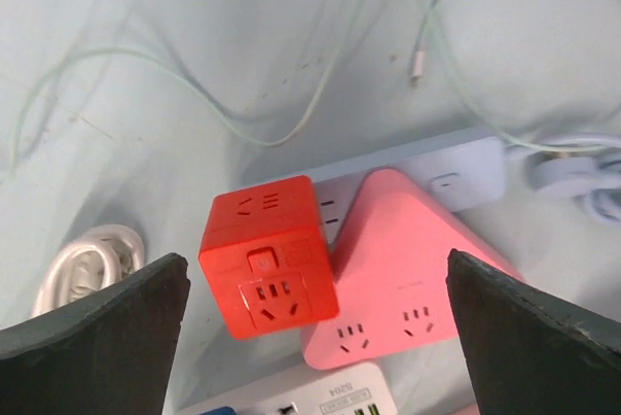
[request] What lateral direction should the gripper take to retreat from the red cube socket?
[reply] right
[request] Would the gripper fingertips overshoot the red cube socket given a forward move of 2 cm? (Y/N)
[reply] N
